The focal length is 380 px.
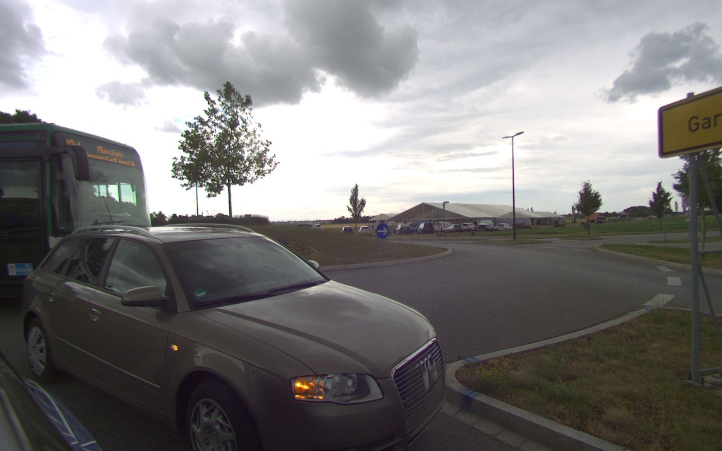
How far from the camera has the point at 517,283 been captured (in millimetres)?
8564

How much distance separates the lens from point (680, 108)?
10.7ft

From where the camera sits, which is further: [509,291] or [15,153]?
[509,291]

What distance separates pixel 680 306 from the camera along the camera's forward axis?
20.0ft

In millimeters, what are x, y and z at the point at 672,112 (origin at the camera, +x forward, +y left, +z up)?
(3323, -2813, 964)

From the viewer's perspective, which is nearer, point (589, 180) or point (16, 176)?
point (16, 176)

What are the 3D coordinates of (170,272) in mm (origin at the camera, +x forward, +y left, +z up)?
(4261, 2095, -532)

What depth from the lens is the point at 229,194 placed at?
2103 centimetres

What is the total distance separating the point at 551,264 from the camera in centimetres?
1243

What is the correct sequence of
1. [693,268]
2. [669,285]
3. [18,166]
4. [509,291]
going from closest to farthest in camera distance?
[18,166] < [509,291] < [669,285] < [693,268]

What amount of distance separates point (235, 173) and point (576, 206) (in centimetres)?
3921

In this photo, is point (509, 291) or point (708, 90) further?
point (509, 291)

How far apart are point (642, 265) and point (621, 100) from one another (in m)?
11.1

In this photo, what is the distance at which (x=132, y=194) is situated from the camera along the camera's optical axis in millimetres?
8198

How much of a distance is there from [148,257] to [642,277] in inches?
429

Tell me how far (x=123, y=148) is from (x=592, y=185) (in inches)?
1844

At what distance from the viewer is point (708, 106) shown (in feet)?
9.94

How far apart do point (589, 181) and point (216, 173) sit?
4047 centimetres

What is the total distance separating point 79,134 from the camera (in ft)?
21.7

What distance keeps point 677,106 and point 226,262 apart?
14.2 ft

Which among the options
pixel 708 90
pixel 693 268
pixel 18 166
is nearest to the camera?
pixel 708 90

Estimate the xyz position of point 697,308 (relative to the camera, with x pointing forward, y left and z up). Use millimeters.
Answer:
(5976, -5447, -1311)

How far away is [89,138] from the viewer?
6.88 meters
